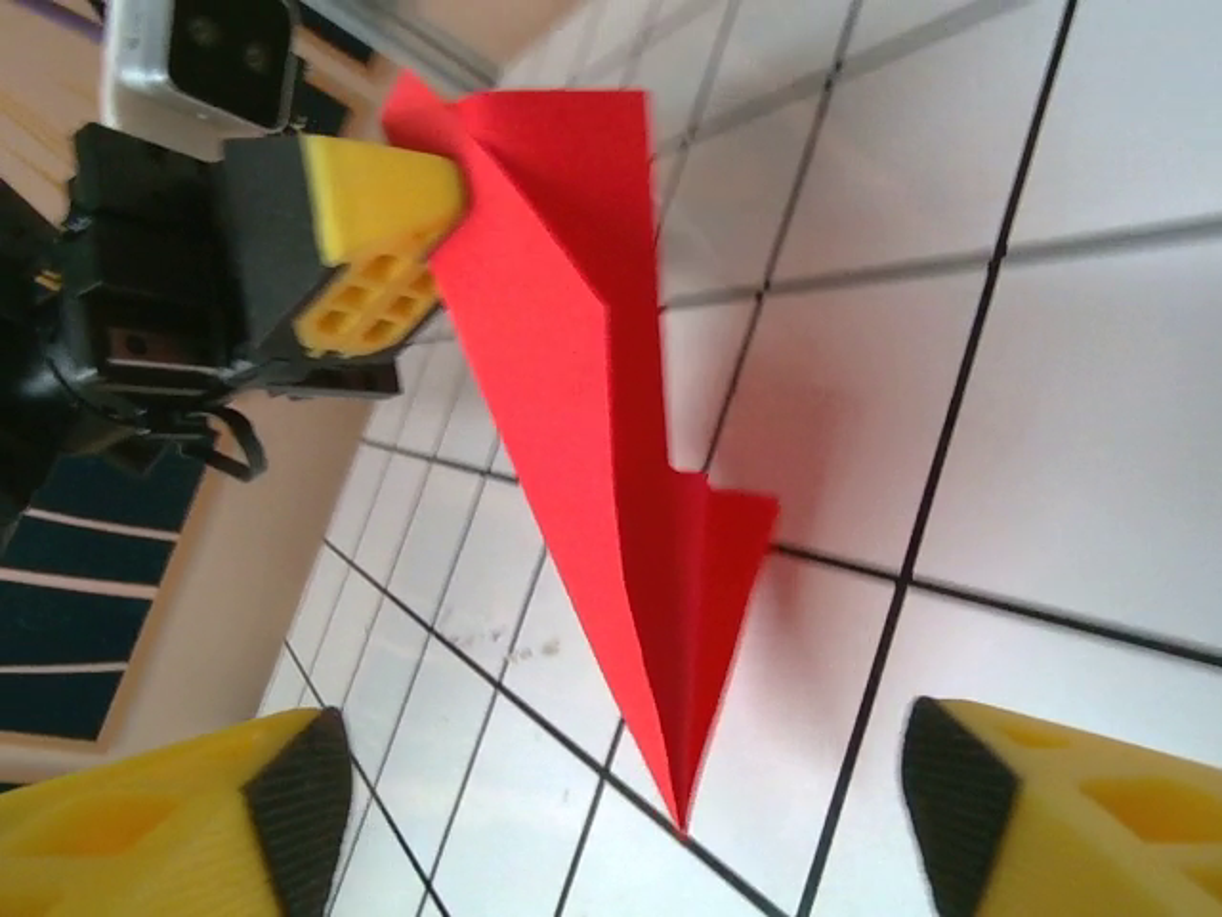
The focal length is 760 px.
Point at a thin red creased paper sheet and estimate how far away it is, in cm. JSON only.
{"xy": [545, 276], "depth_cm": 18.8}
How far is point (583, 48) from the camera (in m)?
0.59
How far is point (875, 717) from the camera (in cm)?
20.7
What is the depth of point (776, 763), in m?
0.23
